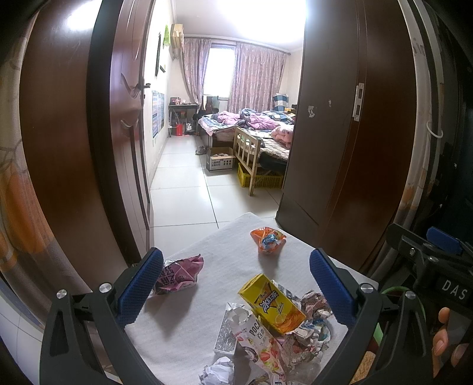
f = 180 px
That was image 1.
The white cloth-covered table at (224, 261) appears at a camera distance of 18.9 in.
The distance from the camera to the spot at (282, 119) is 126.5 in.
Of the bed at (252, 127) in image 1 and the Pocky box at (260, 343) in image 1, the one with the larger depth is the bed.
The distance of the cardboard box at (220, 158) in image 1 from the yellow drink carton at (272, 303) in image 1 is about 78.4 in.
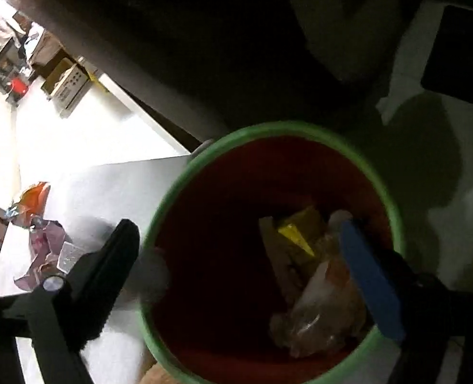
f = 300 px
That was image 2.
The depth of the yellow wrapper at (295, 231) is 14.0 in.
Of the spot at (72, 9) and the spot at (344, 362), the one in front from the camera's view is the spot at (344, 362).
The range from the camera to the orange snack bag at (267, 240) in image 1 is 19.0 in.
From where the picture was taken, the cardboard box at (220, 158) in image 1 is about 84.3 in away.
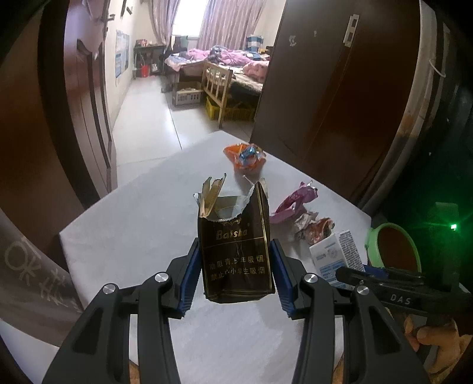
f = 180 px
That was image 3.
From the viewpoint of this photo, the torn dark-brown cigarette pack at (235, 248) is 4.3 in away.
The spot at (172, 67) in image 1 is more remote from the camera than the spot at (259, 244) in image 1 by 111.2 in.
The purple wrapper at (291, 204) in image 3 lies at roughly 13.6 in from the camera.
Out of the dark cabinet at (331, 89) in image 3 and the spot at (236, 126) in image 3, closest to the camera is the dark cabinet at (331, 89) in image 3.
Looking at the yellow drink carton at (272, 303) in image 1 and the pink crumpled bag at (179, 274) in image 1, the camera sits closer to the yellow drink carton.
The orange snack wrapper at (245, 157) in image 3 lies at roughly 15.9 in from the camera.
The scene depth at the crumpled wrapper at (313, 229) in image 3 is 12.0 in.
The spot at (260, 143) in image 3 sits 45.9 in from the camera.
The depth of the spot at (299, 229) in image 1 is 43.6 in.
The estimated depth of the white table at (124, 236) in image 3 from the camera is 10.6 in.
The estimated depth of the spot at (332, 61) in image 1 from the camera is 23.6 in.
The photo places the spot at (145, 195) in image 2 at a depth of 14.2 in.
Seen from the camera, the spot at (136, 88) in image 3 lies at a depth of 90.2 in.
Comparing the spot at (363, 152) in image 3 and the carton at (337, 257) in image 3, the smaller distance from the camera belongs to the carton at (337, 257) in image 3.
